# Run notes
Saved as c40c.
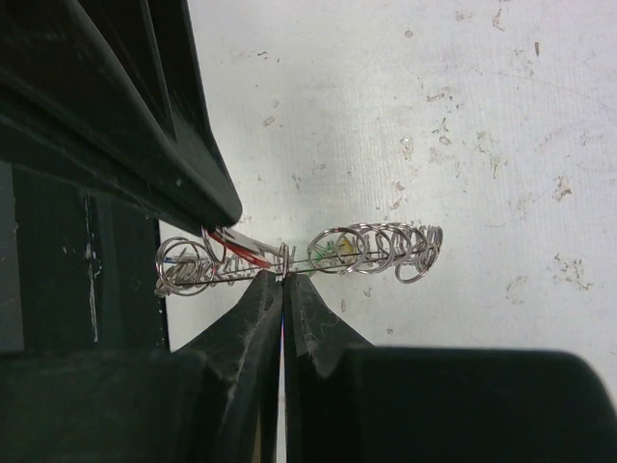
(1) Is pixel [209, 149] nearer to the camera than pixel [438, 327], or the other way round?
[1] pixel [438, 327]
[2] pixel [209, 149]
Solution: [2] pixel [209, 149]
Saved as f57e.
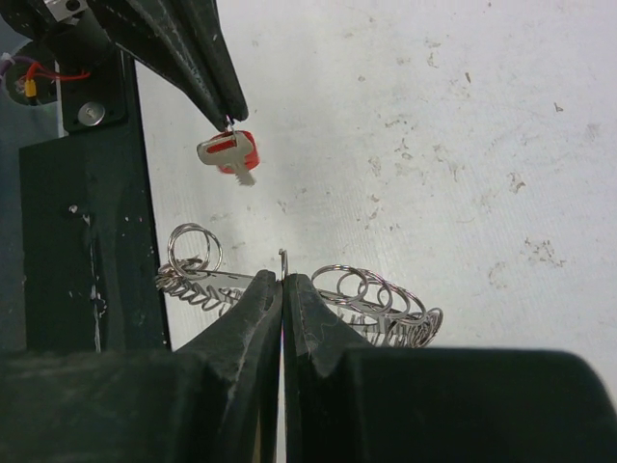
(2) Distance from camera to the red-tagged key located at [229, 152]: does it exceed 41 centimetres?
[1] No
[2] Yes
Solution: [1] No
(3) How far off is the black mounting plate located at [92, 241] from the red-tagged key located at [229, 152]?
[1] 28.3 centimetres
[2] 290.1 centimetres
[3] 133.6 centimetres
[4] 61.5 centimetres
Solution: [1] 28.3 centimetres
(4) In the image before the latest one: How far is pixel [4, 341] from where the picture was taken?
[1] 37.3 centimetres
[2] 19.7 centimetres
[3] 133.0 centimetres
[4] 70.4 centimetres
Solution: [1] 37.3 centimetres
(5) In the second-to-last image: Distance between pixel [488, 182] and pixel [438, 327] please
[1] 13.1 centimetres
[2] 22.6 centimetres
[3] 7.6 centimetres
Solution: [1] 13.1 centimetres
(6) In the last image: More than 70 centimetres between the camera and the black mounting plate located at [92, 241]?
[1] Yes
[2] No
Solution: [2] No
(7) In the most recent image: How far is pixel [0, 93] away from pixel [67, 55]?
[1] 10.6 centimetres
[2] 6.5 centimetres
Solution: [1] 10.6 centimetres
